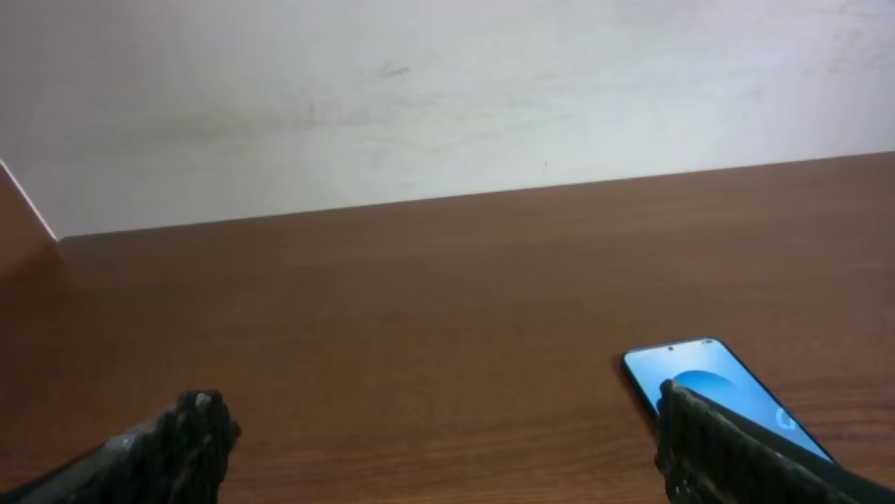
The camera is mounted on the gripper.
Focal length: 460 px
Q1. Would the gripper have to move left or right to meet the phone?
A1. right

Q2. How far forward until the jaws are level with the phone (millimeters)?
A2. about 177 millimetres

